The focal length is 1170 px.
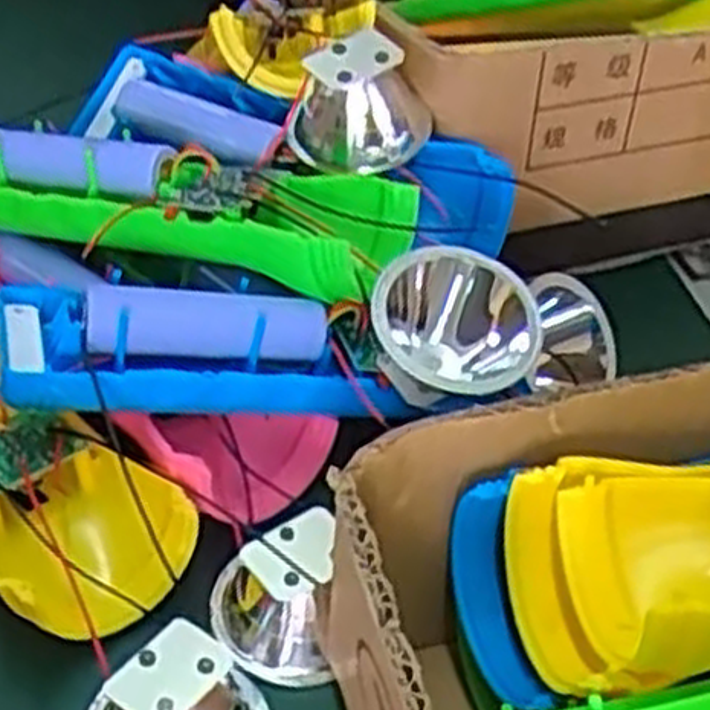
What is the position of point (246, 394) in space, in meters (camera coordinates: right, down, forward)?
(-0.029, 0.011, 0.309)

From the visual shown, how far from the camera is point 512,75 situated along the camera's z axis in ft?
1.176

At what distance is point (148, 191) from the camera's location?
342 mm

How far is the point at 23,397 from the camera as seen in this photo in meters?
0.290

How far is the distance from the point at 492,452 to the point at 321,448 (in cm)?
8.3

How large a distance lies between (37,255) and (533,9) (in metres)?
0.211

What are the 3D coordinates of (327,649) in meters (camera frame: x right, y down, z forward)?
(-0.007, 0.073, 0.285)

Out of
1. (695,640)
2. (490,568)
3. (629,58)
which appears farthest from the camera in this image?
(629,58)

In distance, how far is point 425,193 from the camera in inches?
13.93

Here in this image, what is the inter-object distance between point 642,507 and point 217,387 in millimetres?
114

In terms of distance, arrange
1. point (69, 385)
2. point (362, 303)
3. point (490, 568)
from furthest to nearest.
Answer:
point (362, 303) > point (69, 385) > point (490, 568)

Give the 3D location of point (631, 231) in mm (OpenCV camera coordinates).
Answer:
(95, -42, 411)

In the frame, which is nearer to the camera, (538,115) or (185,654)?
(185,654)

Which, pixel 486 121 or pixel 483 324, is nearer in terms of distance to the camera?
pixel 483 324

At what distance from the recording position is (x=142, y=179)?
34.3cm

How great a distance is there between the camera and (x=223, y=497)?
12.30 inches

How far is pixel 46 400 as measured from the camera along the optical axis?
0.290 m

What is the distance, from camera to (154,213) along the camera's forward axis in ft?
1.087

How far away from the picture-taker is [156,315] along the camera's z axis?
305mm

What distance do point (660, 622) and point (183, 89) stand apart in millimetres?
257

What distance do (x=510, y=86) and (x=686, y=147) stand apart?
70mm

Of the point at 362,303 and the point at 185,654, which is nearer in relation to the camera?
the point at 185,654

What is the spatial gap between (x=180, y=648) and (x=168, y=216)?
0.415 ft
